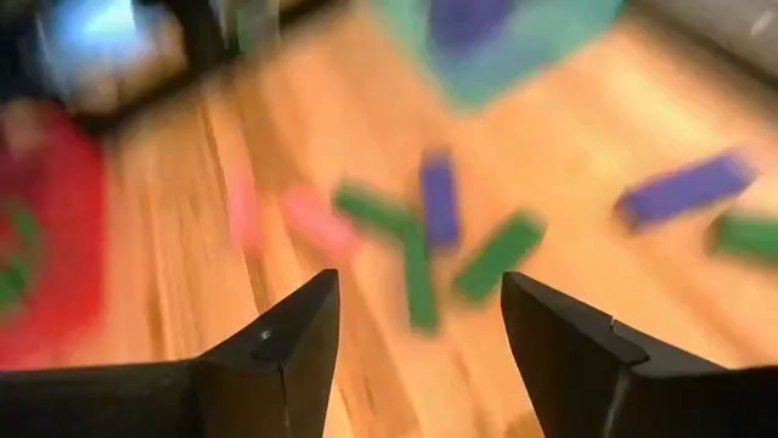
Prompt: An arrow in the image starts at the small green block at pixel x=744, y=230 and ends at the small pink rectangular block at pixel x=325, y=229. Ignoring vertical movement, which way does it point, left or right?
Response: left

Prompt: For a person standing opposite the camera and facing it, which side of the small green block at pixel x=744, y=230 is the small pink rectangular block at pixel x=325, y=229 on from their point of view, left or right?
Response: right

